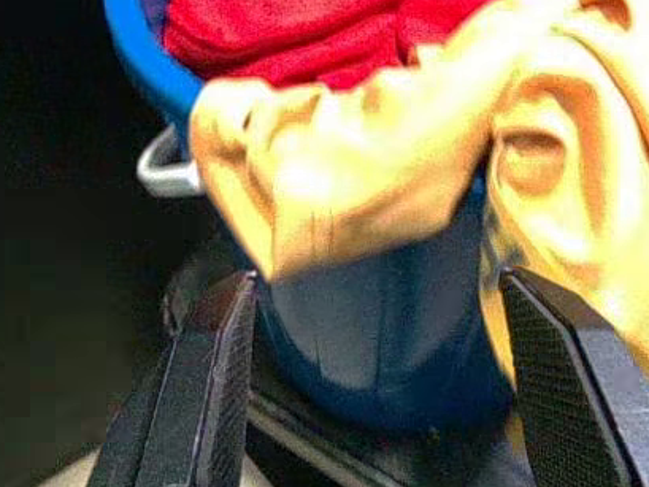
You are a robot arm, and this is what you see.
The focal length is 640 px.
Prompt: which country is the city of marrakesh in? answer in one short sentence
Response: marrakesh is in morocco.

Prompt: Where along the depth axis is the spot at pixel (321,202), counting from the camera?
Response: Approximately 189 millimeters

Prompt: Is the spot at pixel (573,260) out past 100 millimeters from the camera? (Y/N)
Response: Y

Prompt: Depth comparison between the spot at pixel (272,213) and the spot at pixel (202,351): which is farther?
Response: The spot at pixel (272,213)

Prompt: what is distance of the draped yellow garment at pixel (564,168) to the camera
Response: Approximately 188 millimeters

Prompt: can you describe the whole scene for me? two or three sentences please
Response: a blue container is filled with fabric, with red cloth at the top and yellow cloth spilling over its side. two black gripper fingers reach in from the bottom of the view. the area on the left is very dark.

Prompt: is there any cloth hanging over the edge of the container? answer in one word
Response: yes

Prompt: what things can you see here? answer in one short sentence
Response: a blue container with a light-coloured handle, some yellow cloth, some red cloth and two black gripper fingers.

